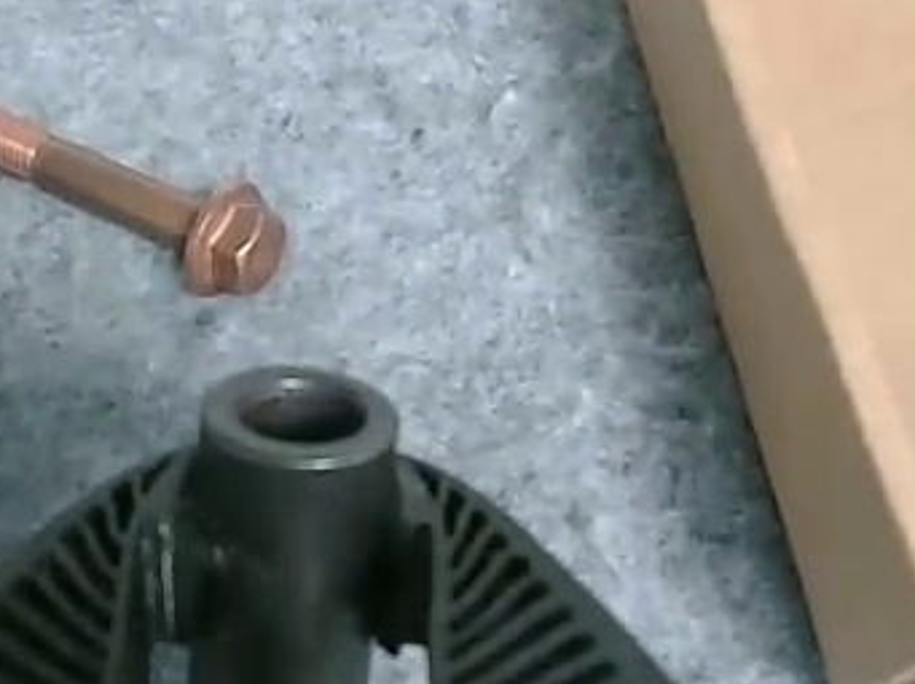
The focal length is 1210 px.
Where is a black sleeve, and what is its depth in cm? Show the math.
Location: (285, 607)
Endpoints: (155, 556), (401, 577)
Apparent size = √((401 − 155)² + (577 − 556)²) = 247 px
Actual size ≈ 2.5 cm
Depth = focal length × actual size ÷ apparent size = 1210 × 2.5 ÷ 247 = 12.2 cm
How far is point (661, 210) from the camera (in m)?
0.211
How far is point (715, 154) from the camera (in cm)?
18.7
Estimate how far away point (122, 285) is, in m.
0.208
